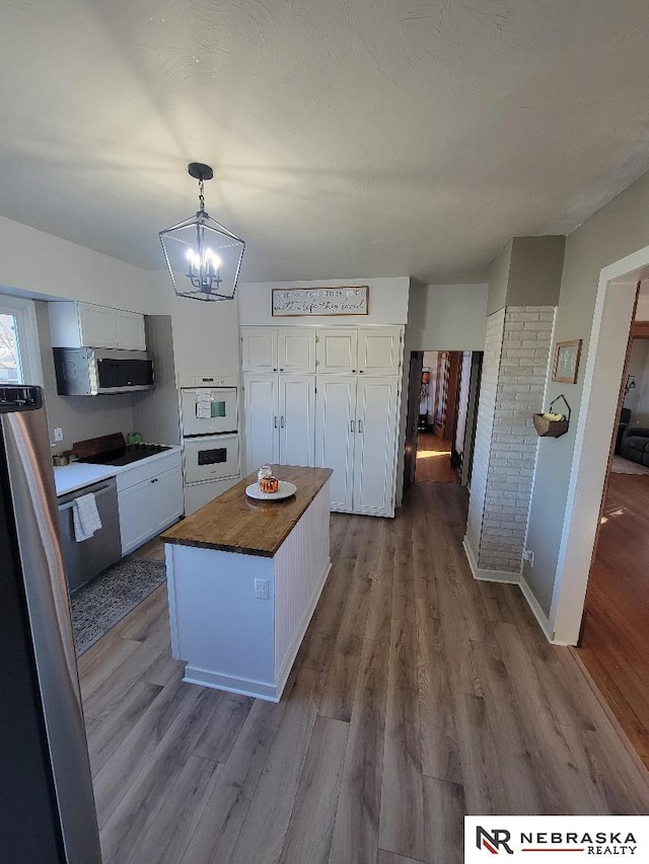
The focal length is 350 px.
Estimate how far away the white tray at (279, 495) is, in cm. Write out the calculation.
Endpoints: (244, 490), (297, 490)
True size: about 32.9 cm
Apparent size = 297 - 244 = 53 px
Distance = focal length * true size / apparent size = 350 * 32.9 / 53 = 217.3 cm
